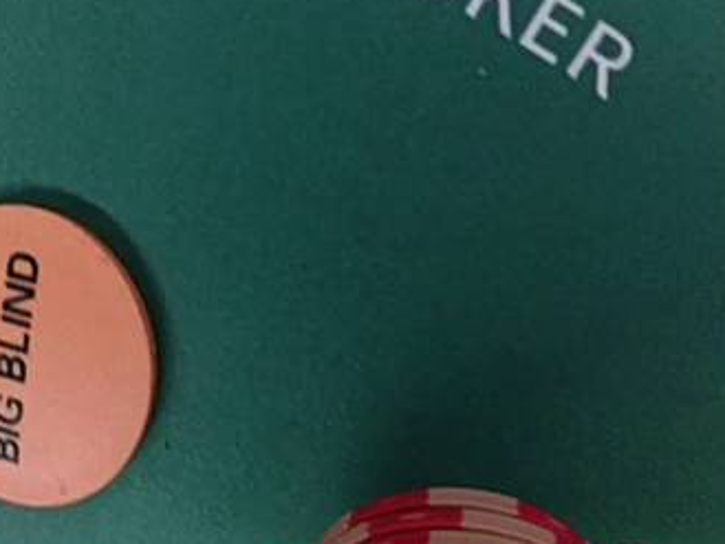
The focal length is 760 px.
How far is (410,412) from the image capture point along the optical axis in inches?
4.47

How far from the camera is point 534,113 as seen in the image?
110mm

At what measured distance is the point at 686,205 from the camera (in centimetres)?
10.9

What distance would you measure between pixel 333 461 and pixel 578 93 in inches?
2.66

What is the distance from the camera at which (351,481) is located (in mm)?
115

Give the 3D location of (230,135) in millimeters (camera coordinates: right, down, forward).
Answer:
(-20, -21, 113)

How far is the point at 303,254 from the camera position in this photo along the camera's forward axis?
11.4 centimetres

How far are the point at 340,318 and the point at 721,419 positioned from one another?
0.205 feet

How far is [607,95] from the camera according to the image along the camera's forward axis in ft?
0.359

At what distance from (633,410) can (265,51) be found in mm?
79

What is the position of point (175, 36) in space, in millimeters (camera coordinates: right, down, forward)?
(-30, -36, 114)

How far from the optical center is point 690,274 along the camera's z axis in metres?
0.110

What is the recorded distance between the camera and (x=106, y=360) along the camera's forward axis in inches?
4.53

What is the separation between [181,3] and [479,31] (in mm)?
47

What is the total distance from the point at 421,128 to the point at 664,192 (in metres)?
0.039

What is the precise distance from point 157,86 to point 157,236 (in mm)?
23

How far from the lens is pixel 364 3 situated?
0.111m

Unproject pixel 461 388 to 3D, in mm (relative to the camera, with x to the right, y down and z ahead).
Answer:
(15, 18, 113)
